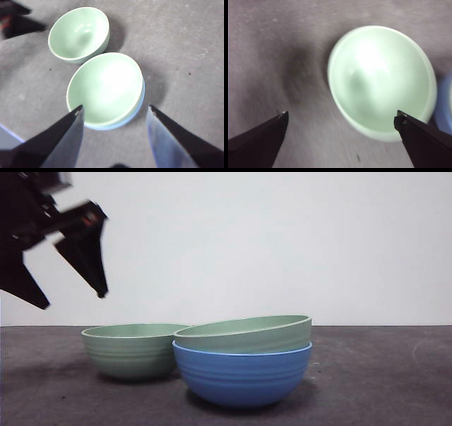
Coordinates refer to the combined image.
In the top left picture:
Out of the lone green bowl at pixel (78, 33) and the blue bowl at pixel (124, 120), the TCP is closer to the blue bowl.
